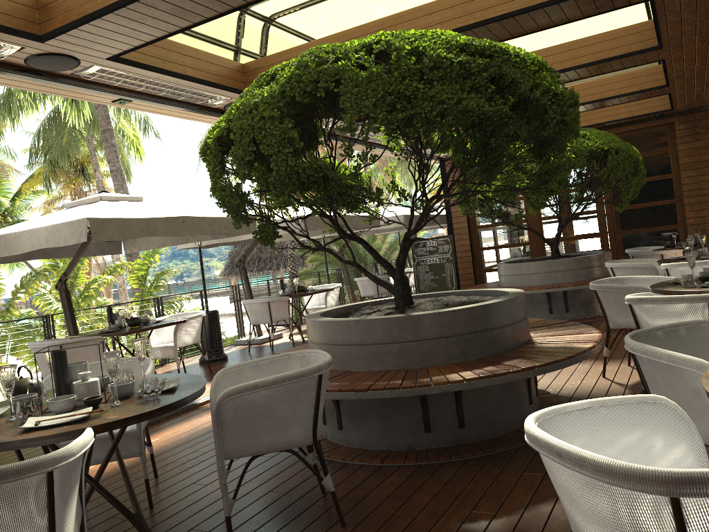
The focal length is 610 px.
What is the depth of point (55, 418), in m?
2.41
